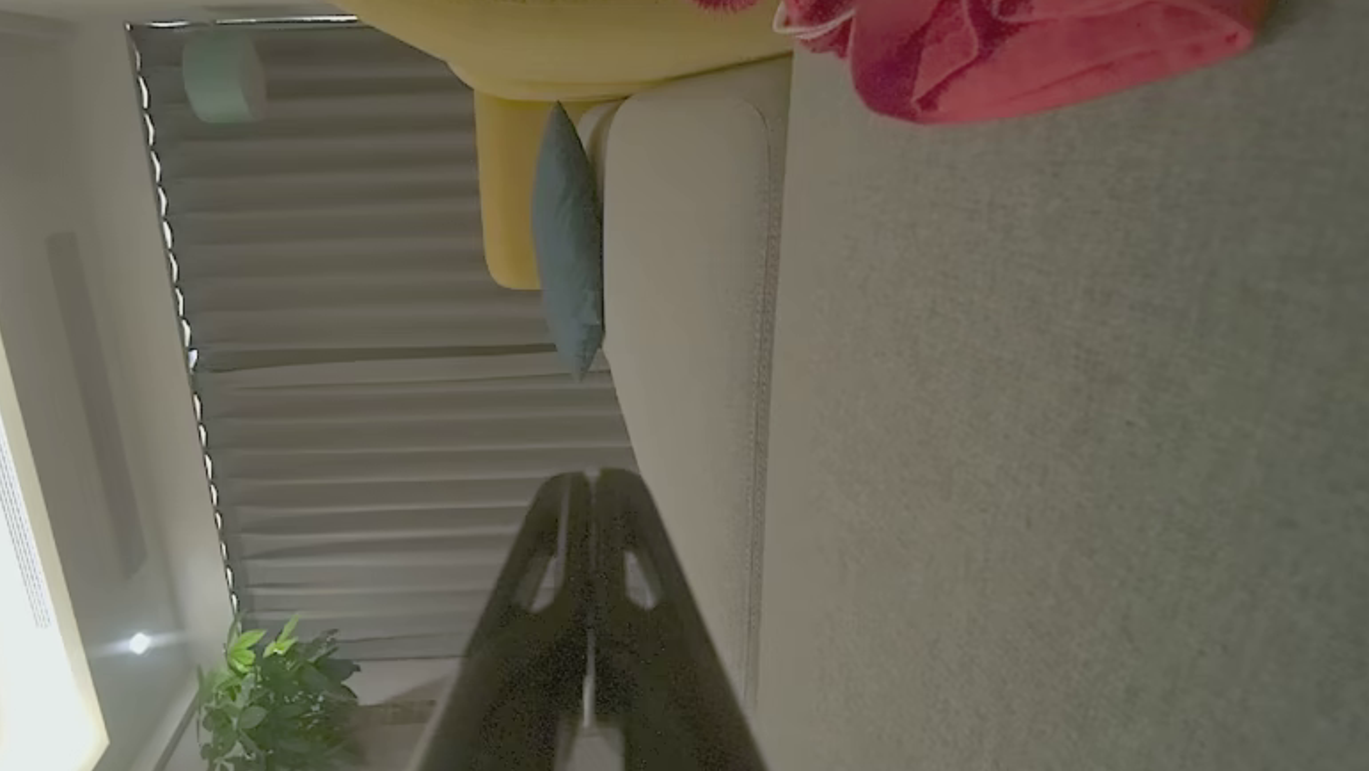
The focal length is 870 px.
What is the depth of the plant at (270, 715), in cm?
338.9
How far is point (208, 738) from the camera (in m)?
3.561
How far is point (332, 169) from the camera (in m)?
3.738
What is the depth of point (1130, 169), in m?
0.165
